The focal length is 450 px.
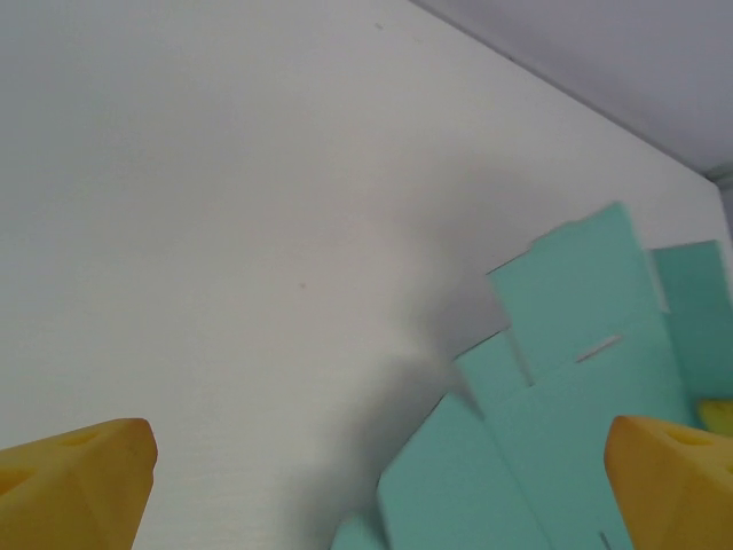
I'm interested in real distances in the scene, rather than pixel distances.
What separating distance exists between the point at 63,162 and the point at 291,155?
13.3 centimetres

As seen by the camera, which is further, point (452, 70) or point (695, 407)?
point (452, 70)

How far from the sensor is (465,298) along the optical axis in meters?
0.361

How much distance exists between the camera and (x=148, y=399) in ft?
0.736

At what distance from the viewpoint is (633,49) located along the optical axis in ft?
1.691

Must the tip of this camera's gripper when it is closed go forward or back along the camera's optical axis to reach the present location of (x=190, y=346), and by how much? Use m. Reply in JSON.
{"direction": "forward", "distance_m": 0.148}

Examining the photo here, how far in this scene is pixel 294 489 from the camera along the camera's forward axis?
0.251 meters

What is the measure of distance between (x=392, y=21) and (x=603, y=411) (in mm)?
359

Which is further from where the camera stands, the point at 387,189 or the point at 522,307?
the point at 387,189

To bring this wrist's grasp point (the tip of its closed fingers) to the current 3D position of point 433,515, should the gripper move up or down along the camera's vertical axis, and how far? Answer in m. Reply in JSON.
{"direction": "down", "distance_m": 0.088}

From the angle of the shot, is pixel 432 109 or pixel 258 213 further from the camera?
pixel 432 109

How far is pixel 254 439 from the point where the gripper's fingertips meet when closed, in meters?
0.174

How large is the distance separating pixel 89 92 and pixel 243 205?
0.102 metres

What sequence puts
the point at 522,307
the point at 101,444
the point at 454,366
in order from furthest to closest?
the point at 454,366, the point at 522,307, the point at 101,444

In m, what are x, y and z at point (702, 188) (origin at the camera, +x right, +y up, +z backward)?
(0.539, 0.137, -0.705)

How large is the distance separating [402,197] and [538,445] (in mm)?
198

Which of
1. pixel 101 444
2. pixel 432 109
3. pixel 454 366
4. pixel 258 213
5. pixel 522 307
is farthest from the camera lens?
pixel 432 109

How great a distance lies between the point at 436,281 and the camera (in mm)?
349

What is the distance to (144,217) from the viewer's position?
24.6cm

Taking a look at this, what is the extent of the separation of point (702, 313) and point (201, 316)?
1.021ft

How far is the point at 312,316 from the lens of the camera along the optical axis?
28.4 centimetres

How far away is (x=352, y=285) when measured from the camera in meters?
0.306

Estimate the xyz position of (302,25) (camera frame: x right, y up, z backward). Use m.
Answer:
(-0.046, 0.191, -0.342)

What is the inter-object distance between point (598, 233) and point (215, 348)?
233 millimetres

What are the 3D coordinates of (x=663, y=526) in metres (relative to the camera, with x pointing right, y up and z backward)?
(0.051, -0.043, -0.076)

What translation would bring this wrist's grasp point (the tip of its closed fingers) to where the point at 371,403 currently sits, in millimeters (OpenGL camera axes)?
(4, -49, -198)

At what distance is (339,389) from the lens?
0.924 feet
